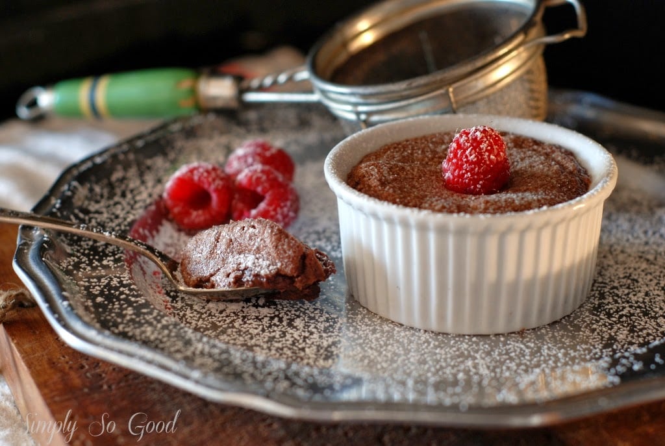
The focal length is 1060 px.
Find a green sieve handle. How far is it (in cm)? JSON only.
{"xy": [116, 95], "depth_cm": 46.7}
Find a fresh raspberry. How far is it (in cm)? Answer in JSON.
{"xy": [199, 195], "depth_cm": 38.8}
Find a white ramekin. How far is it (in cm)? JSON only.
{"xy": [467, 244], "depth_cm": 30.2}
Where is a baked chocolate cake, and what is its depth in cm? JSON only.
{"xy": [431, 191], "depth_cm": 32.0}
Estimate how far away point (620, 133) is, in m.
0.423
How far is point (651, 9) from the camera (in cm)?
44.7
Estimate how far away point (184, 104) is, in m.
0.462
